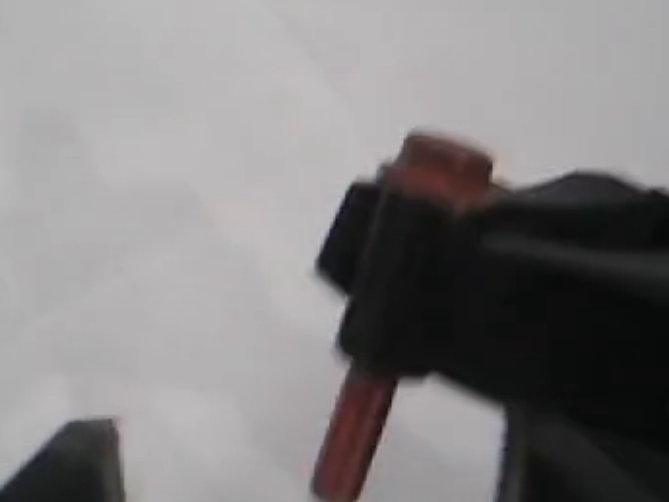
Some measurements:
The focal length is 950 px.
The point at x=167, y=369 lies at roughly 40.9 centimeters from the camera.
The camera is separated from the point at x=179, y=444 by 39.5 centimeters.
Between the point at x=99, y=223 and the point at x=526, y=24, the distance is 32.3 centimeters.
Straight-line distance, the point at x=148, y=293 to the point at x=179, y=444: 6.9 centimeters.
